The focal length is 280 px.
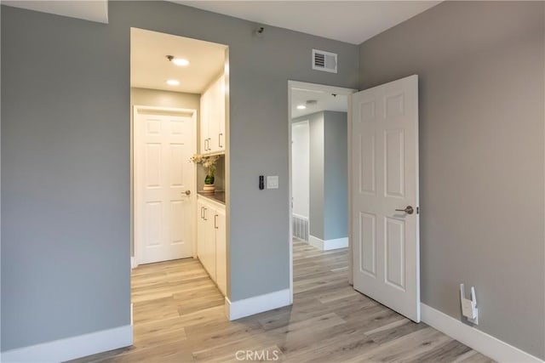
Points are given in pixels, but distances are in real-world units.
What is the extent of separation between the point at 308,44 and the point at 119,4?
5.45ft

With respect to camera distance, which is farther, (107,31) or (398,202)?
(398,202)

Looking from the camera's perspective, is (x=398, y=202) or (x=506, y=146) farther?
(x=398, y=202)

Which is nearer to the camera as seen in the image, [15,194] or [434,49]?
[15,194]

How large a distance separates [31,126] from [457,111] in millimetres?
3048

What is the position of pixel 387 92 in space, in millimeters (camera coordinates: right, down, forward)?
(1055, -823, 2555)

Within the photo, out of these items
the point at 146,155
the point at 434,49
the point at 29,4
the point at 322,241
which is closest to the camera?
the point at 29,4

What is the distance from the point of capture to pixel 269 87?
2.59 meters

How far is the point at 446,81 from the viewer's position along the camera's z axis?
86.5 inches

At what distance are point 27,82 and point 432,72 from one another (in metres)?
2.99

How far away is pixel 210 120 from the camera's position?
136 inches

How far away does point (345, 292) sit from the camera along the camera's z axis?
2998 millimetres

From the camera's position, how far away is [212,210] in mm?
3141

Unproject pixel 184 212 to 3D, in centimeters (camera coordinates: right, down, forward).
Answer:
(-133, 46, 418)

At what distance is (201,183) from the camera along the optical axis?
4.17 metres

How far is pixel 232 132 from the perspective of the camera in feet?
8.01

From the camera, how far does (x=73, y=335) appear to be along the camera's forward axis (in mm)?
1953

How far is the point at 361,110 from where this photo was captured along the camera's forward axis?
283 cm

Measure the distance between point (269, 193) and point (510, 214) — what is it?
1.78m

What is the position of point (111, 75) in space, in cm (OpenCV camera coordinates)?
(-118, -78, 203)

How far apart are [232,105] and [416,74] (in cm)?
165

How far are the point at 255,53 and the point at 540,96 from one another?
6.80ft

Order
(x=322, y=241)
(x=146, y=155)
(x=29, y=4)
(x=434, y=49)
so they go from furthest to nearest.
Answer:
(x=322, y=241), (x=146, y=155), (x=434, y=49), (x=29, y=4)
